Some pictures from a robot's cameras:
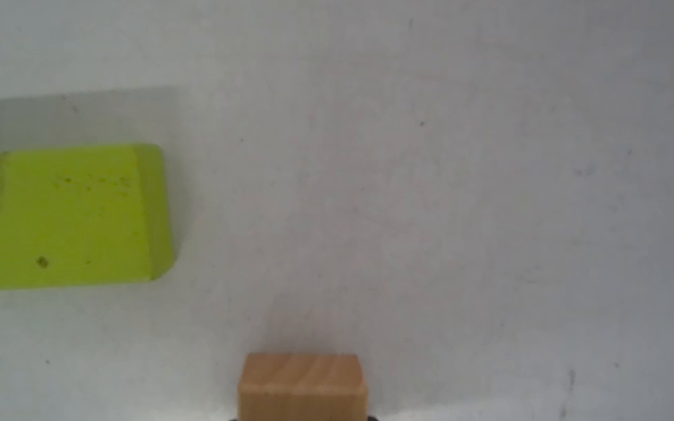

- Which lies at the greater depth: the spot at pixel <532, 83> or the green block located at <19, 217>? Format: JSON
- {"estimate": "spot at pixel <532, 83>"}
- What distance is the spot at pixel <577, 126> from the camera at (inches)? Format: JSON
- {"estimate_in": 3.8}
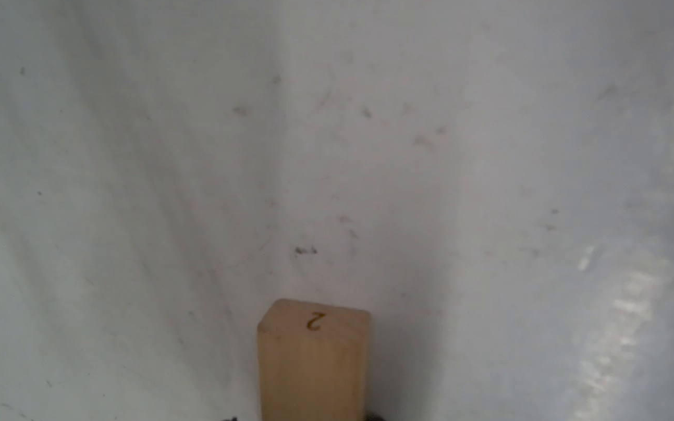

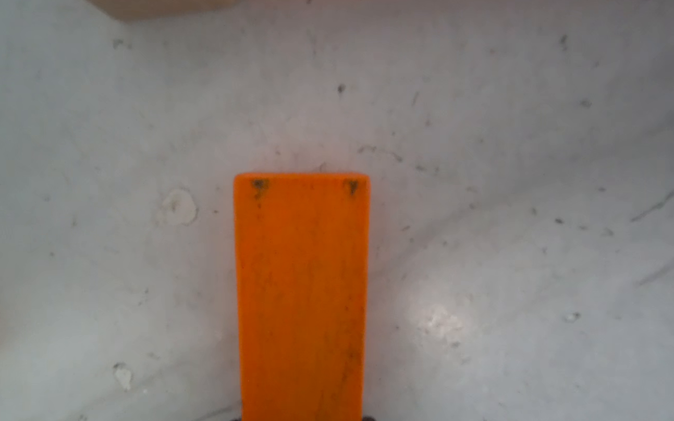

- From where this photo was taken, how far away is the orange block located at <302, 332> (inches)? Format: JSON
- {"estimate_in": 3.0}
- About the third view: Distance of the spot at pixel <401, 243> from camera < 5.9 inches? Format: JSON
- {"estimate": true}
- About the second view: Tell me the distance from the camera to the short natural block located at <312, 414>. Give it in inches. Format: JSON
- {"estimate_in": 3.0}
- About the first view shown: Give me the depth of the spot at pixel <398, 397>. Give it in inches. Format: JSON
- {"estimate_in": 3.9}
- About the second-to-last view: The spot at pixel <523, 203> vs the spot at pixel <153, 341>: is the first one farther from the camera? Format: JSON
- {"estimate": false}
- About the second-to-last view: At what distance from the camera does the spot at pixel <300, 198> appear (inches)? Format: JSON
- {"estimate_in": 3.1}
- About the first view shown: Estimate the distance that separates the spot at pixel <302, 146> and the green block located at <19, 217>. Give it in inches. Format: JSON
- {"estimate_in": 2.6}
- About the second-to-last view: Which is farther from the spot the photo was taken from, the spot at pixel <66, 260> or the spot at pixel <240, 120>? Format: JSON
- {"estimate": "spot at pixel <66, 260>"}
